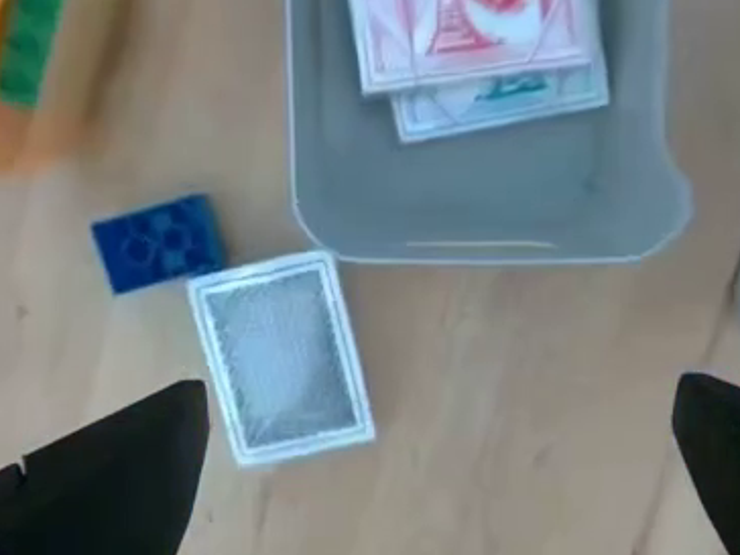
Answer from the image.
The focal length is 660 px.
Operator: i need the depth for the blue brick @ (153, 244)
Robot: 11.2 inches
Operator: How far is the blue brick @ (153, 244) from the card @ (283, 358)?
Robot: 3.0 inches
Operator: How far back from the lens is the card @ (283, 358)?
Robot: 11.9 inches
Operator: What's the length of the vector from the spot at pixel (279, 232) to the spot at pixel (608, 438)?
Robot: 7.6 inches
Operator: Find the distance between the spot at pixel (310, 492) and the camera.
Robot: 13.0 inches
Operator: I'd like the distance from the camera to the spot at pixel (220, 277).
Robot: 11.5 inches
